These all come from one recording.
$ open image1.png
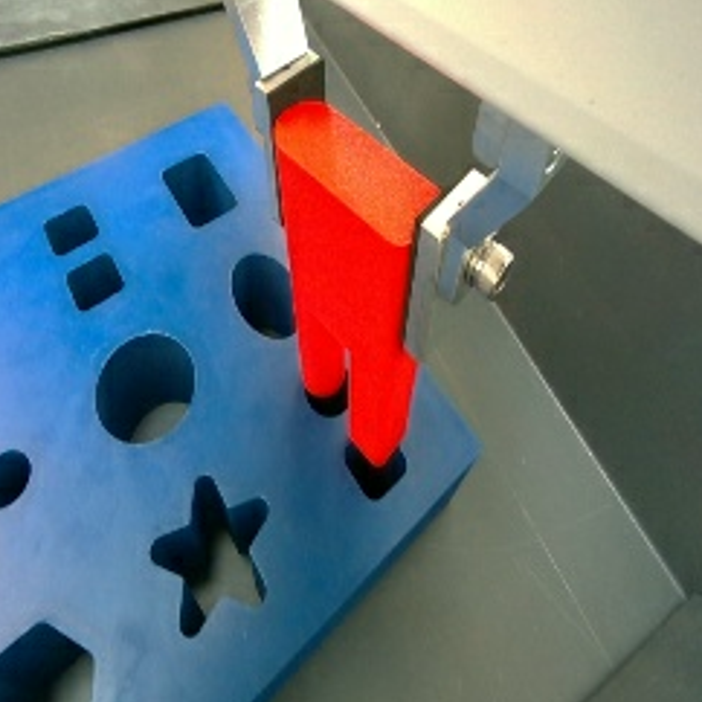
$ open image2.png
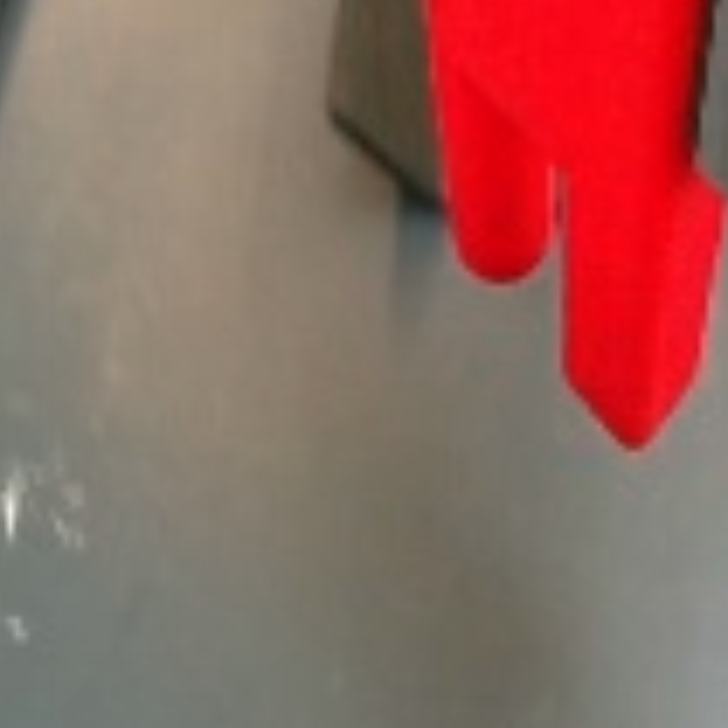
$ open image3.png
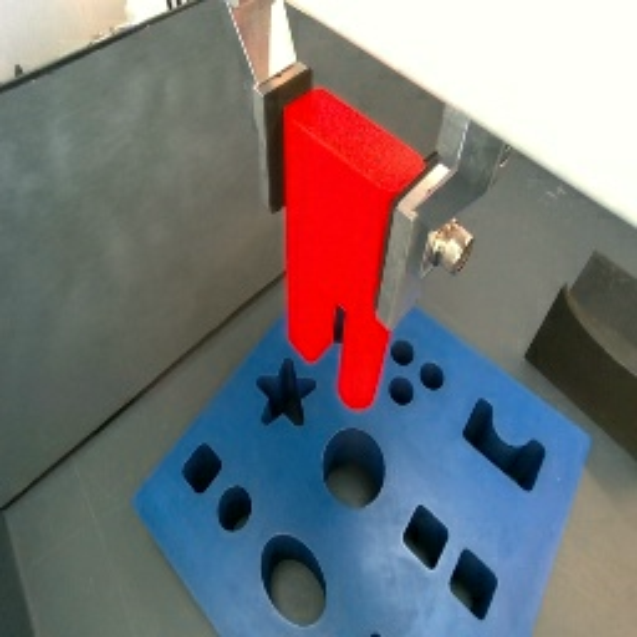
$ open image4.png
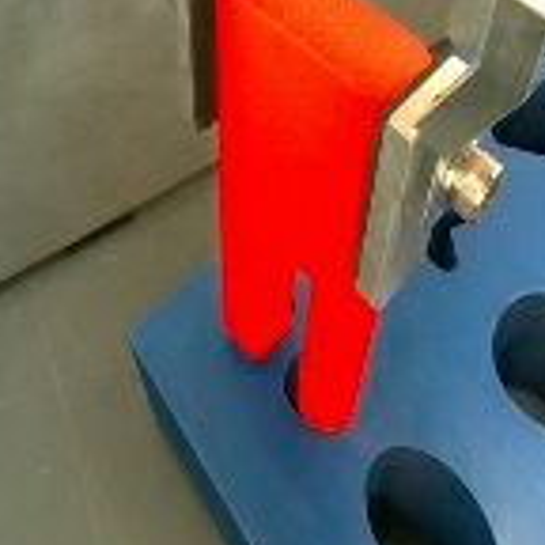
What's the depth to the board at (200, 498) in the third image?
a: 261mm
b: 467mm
a
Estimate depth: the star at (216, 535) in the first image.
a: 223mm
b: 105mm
a
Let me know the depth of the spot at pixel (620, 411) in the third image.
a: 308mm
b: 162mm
a
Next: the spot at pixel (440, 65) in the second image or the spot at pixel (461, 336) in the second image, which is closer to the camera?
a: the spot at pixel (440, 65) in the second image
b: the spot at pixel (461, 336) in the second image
a
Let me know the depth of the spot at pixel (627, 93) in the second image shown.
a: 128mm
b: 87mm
a
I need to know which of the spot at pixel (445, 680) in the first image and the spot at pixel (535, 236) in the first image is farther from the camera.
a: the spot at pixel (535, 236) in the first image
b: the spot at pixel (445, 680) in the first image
a
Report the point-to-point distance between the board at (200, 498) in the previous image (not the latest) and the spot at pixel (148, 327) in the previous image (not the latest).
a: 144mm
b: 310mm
a
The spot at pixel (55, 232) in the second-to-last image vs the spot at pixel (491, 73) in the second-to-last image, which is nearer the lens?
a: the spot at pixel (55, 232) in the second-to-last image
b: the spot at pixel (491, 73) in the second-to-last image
b
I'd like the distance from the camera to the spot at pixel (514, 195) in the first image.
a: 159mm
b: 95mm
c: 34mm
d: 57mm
b
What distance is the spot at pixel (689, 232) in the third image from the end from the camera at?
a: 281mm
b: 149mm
b
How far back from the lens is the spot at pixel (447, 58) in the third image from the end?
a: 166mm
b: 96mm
a
